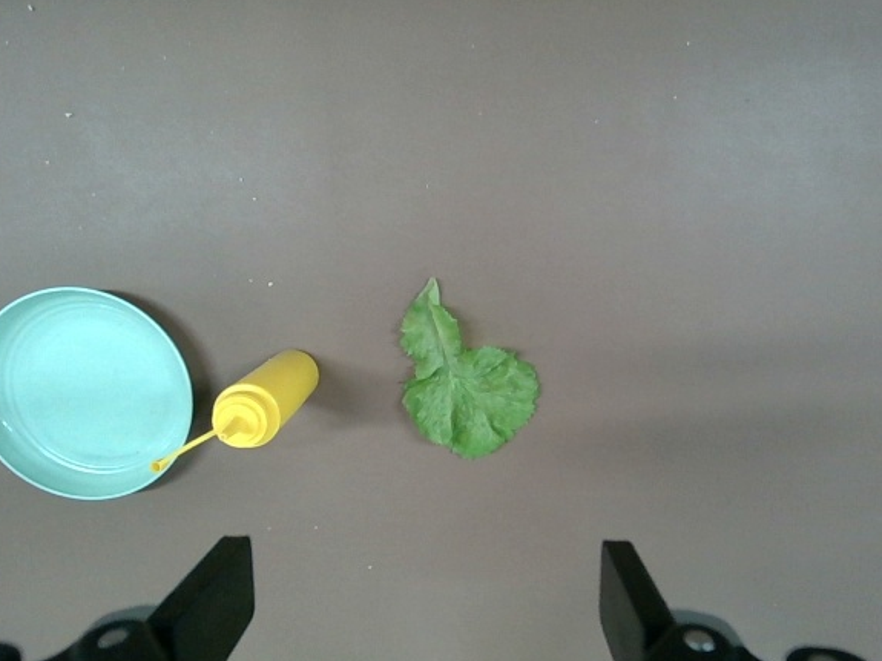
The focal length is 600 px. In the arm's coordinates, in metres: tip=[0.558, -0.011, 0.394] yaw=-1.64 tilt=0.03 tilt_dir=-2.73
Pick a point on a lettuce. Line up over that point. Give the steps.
Lettuce: at (467, 382)
Going straight down, the gripper lands at: (450, 345)
Gap right in the picture ~ 0.014 m
Gap up in the picture ~ -0.035 m
Picture right, in the arm's axes = (cos(yaw), sin(yaw)) = (cos(-1.64), sin(-1.64)) = (-0.069, -0.998)
Picture up, in the arm's axes = (-sin(yaw), cos(yaw)) = (0.998, -0.069)
Move = gap right * picture right + gap up * picture up = 0.014 * (-0.069, -0.998) + (-0.035) * (0.998, -0.069) = (-0.036, -0.012) m
Goal = tip + move = (0.558, -0.011) + (-0.036, -0.012) = (0.522, -0.023) m
Distance to move = sqrt((-0.036)**2 + (-0.012)**2) = 0.038 m
Already lined up (within 0.02 m)? 0.038 >= 0.02, so no
